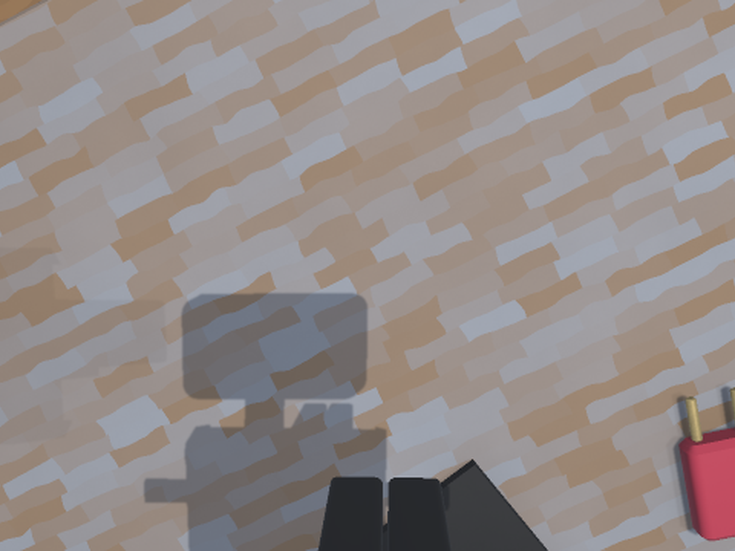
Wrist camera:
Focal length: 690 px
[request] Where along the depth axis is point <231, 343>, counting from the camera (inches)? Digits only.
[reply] 12
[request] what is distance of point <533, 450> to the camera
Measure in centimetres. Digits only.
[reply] 30
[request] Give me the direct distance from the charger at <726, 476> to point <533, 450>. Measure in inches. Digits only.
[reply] 3
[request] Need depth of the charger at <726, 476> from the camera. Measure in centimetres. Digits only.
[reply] 29
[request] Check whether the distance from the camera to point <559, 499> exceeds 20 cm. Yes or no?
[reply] Yes.
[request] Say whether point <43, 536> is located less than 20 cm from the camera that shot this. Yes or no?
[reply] No.
